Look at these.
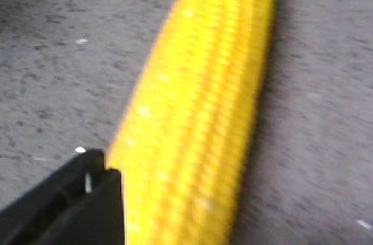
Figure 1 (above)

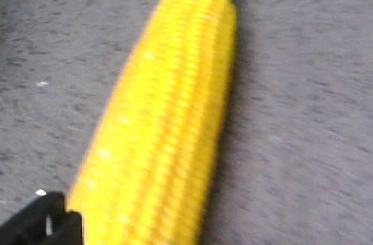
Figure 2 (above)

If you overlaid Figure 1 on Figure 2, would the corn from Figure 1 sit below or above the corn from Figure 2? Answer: above
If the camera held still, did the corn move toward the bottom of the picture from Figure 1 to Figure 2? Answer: yes
